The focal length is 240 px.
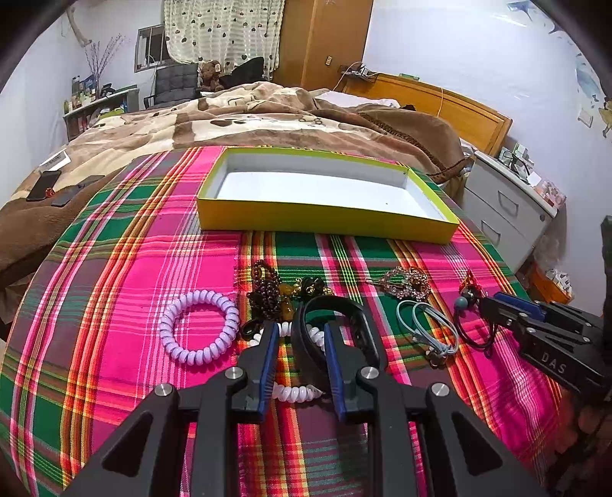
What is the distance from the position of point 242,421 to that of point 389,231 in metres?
0.21

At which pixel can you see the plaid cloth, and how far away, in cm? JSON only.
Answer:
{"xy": [153, 245], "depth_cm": 18.3}

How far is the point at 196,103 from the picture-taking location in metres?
0.91

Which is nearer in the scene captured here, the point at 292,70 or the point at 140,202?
the point at 140,202

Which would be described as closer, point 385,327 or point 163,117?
point 385,327

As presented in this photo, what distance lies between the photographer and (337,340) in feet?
0.33

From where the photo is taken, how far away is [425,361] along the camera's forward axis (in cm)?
14.2

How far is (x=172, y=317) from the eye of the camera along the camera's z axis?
134 mm

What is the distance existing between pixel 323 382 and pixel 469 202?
0.97 m

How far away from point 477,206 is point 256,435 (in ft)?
3.31

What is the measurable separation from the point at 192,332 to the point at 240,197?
6.60 inches

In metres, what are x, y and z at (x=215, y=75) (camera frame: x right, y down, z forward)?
(-0.870, -1.888, 1.618)

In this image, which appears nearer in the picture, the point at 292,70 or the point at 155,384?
the point at 155,384

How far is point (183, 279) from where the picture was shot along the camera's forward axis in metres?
0.16

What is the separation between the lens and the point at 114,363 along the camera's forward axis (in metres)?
0.11

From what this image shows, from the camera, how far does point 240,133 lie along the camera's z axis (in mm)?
608

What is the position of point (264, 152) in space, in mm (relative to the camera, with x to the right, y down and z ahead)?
(-55, -160, 296)

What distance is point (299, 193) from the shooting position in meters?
0.27
